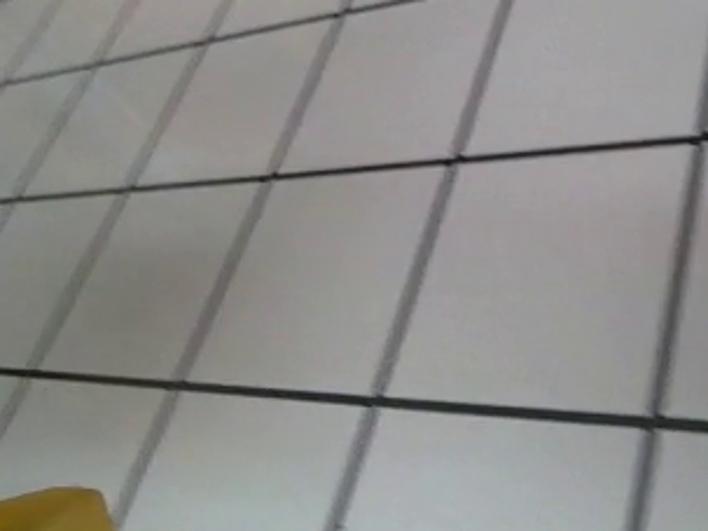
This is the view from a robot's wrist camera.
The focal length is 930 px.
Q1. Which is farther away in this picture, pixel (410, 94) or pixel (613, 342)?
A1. pixel (410, 94)

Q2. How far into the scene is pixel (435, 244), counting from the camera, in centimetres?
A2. about 34.1 cm

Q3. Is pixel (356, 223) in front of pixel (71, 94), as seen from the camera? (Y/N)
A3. Y

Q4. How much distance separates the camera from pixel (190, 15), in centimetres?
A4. about 55.6 cm

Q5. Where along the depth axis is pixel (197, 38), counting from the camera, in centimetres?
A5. about 53.3 cm

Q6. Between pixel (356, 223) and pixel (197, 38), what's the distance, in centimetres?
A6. about 21.4 cm

